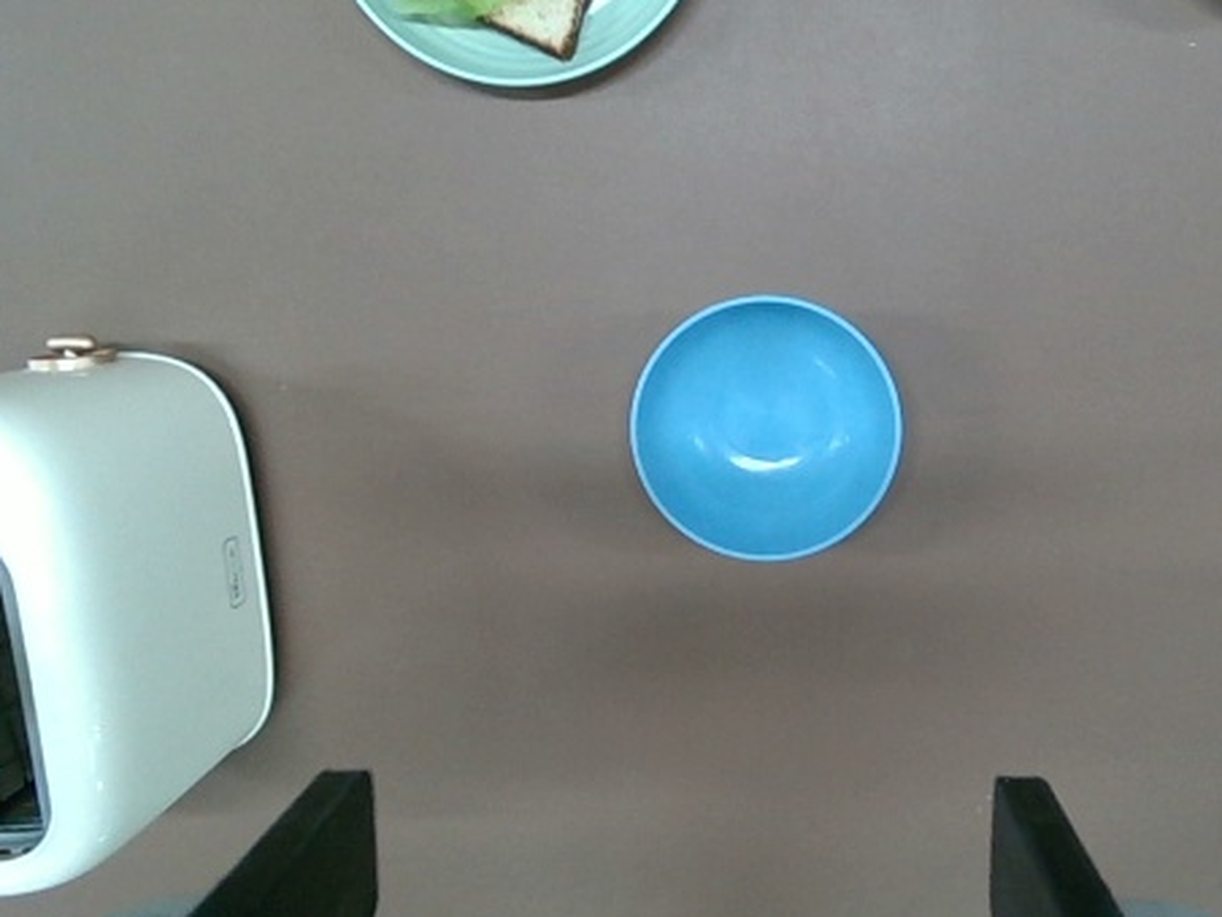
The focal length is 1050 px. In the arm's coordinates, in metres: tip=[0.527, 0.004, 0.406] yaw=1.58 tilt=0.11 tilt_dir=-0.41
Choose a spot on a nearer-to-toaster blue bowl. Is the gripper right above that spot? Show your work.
Nearer-to-toaster blue bowl: pixel (769, 431)
Spot straight below the gripper: (768, 381)
Gap right in the image ≈ 0.000 m
Gap up in the image ≈ -0.027 m
Image right, in the arm's axes = (cos(yaw), sin(yaw)) = (cos(1.58), sin(1.58)) = (-0.009, 1.000)
Image up, in the arm's axes = (-sin(yaw), cos(yaw)) = (-1.000, -0.009)
Move = gap right * image right + gap up * image up = 0.000 * (-0.009, 1.000) + (-0.027) * (-1.000, -0.009) = (0.027, 0.000) m
Target = tip + move = (0.527, 0.004) + (0.027, 0.000) = (0.554, 0.004) m
Distance to move = sqrt(0.027^2 + 0.000^2) = 0.027 m
Lined up (within 0.02 m)? 0.027 >= 0.02, so no
